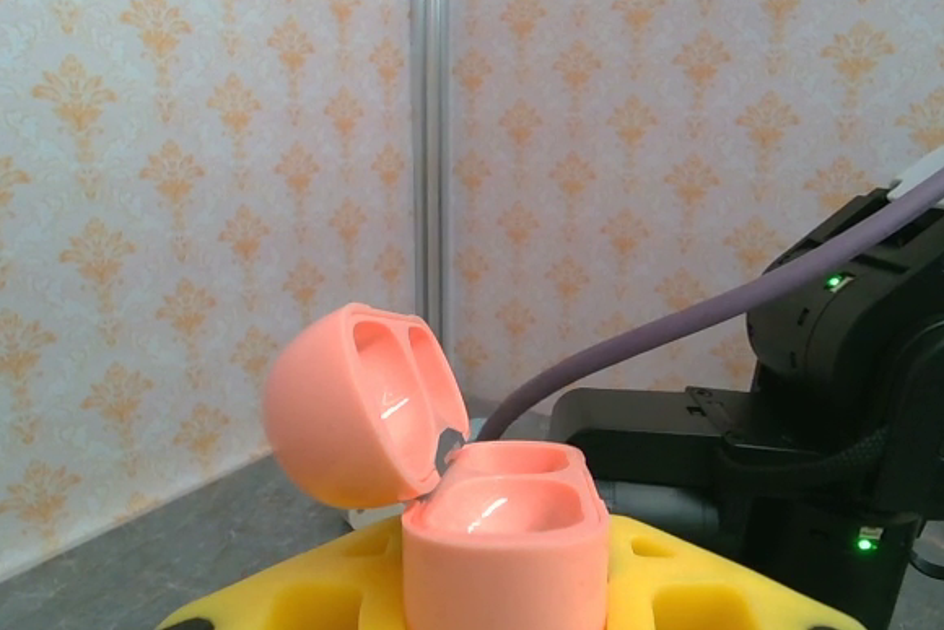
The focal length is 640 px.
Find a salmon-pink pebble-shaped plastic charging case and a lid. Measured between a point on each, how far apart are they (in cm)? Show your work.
Salmon-pink pebble-shaped plastic charging case: pixel (505, 538), depth ≈ 5.7 cm
Lid: pixel (362, 399), depth ≈ 5.9 cm
Gap in the image plane ≈ 1.8 cm
Depth gap = 5.9 - 5.7 = 0.2 cm
Straight-line distance = √(gap in the image plane² + depth gap²) = √(1.8² + 0.2²) = 1.8 cm
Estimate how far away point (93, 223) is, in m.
0.518
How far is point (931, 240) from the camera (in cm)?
18.0
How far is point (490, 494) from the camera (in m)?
0.075
